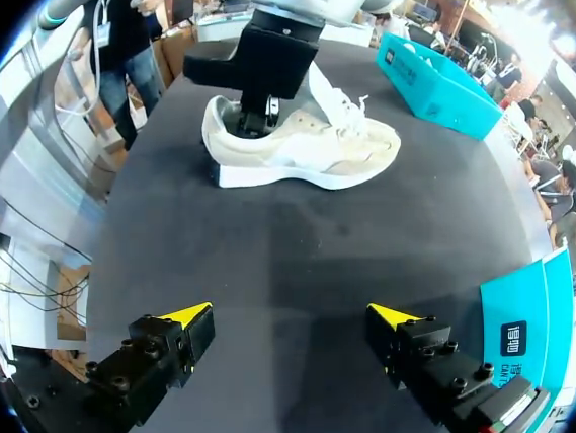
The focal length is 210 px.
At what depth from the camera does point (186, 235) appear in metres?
0.262

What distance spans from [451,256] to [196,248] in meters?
0.382

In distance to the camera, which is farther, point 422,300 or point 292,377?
point 422,300

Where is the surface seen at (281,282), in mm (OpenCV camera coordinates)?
(-7, 77, 242)

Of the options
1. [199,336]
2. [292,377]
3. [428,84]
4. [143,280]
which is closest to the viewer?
[199,336]

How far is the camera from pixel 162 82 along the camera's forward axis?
1158mm

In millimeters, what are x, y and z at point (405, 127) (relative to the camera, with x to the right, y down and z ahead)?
(262, -205, 397)

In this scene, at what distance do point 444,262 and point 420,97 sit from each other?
15.81 inches

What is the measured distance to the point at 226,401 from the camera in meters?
0.170

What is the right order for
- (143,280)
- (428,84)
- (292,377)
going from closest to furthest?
(292,377) → (143,280) → (428,84)

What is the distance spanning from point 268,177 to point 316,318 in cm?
19.3

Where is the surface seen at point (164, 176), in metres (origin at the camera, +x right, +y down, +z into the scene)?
(-0.203, -0.068, 0.304)

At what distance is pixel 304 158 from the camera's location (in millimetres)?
259

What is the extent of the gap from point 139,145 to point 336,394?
53.4cm

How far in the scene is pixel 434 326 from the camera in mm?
61

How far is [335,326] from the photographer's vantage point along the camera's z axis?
22.0 cm

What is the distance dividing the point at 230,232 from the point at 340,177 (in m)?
0.165

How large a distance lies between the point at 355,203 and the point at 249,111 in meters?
0.189

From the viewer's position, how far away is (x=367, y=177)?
292 mm

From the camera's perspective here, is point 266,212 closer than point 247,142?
No

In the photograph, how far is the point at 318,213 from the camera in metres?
0.285

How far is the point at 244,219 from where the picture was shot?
27.6cm

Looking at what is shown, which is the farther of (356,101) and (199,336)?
(356,101)
